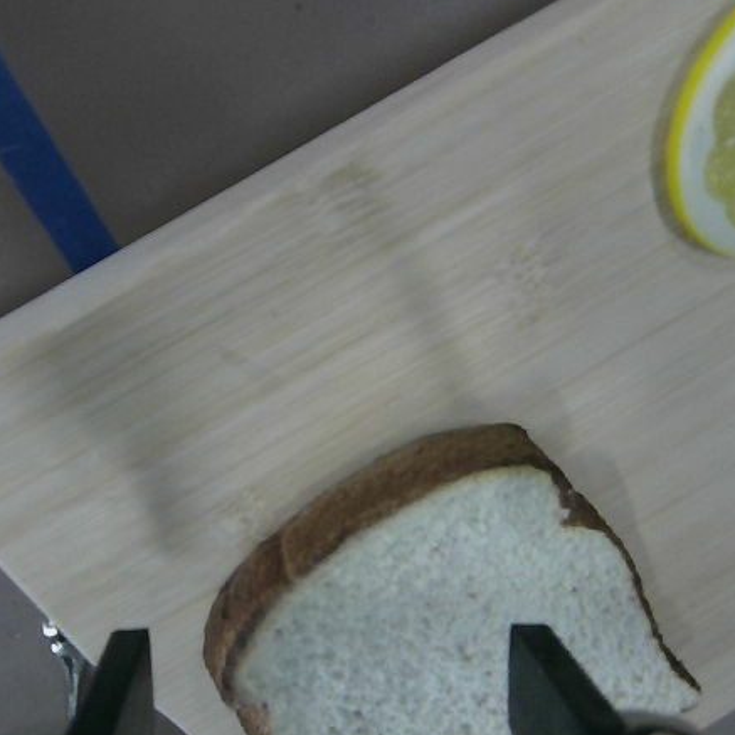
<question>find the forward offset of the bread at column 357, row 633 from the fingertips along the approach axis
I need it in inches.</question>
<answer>0.8</answer>
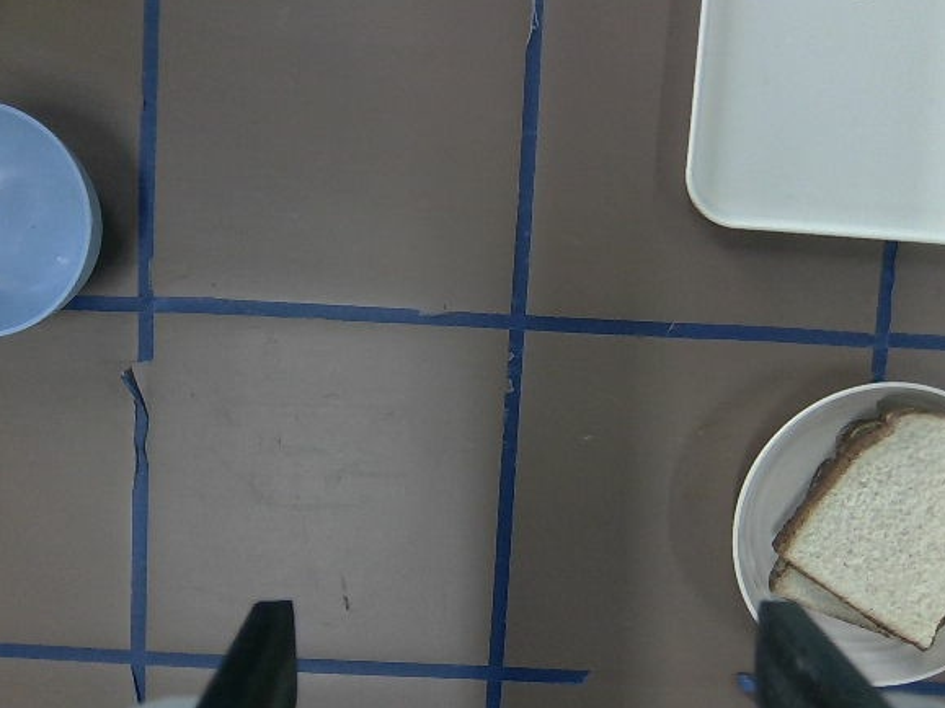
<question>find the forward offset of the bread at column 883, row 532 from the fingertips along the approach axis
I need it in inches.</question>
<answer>12.1</answer>
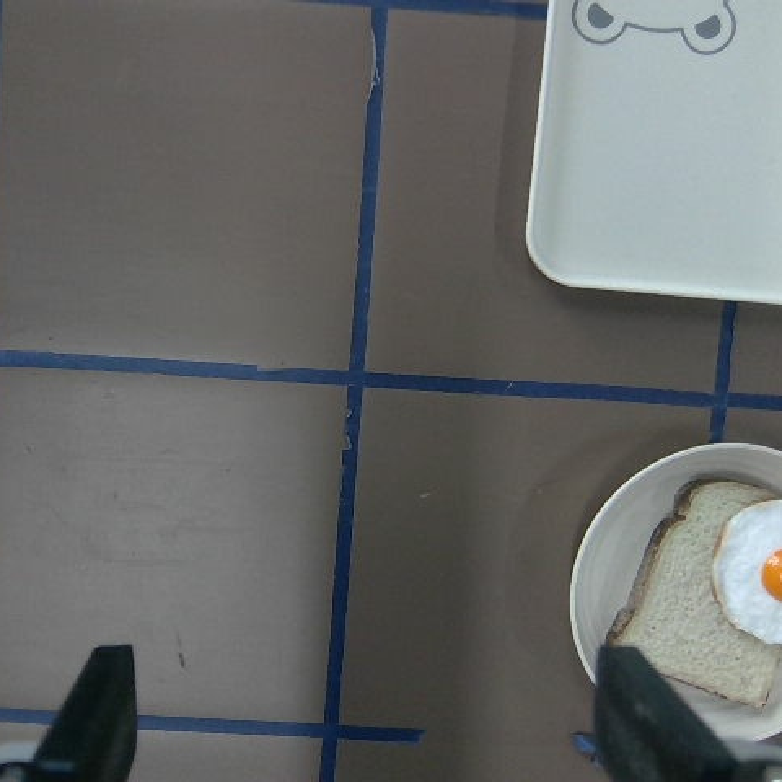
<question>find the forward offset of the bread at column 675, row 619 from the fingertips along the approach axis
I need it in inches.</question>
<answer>12.5</answer>
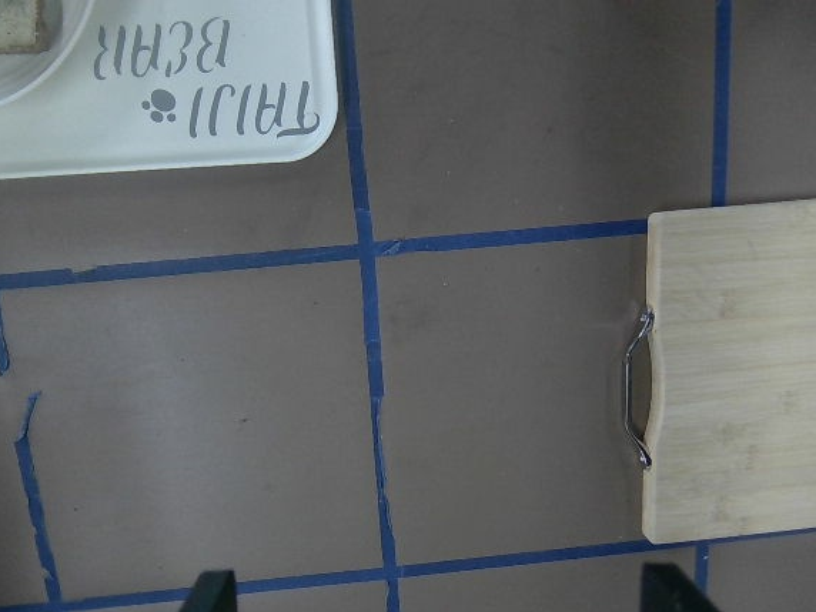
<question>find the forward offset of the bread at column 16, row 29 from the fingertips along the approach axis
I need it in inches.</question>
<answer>8.9</answer>
